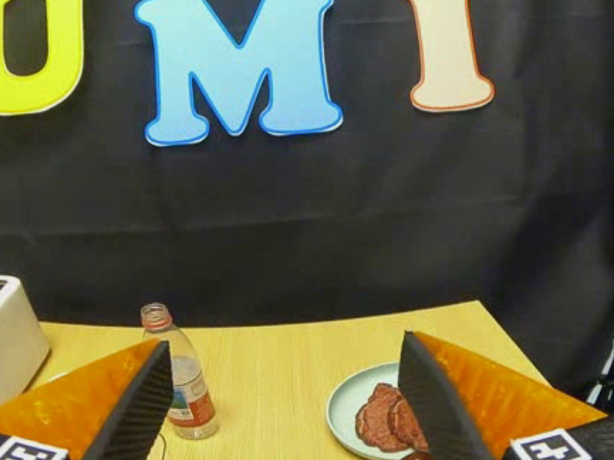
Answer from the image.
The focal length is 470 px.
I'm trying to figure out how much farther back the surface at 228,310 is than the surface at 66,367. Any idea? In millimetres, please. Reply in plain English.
Along the optical axis, the surface at 228,310 lies beyond the surface at 66,367 by 235 millimeters.
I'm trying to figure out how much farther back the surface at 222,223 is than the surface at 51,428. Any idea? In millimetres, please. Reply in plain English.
Along the optical axis, the surface at 222,223 lies beyond the surface at 51,428 by 733 millimeters.
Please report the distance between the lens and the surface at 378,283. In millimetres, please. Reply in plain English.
The surface at 378,283 sits 871 millimeters from the camera.
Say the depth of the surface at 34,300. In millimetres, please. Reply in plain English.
The estimated depth of the surface at 34,300 from the camera is 844 millimeters.
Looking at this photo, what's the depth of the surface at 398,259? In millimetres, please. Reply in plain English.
Looking through the camera, the surface at 398,259 is about 858 millimeters away.
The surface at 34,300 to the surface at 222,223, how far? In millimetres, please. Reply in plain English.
The 3D distance between the surface at 34,300 and the surface at 222,223 comes to 460 millimeters.
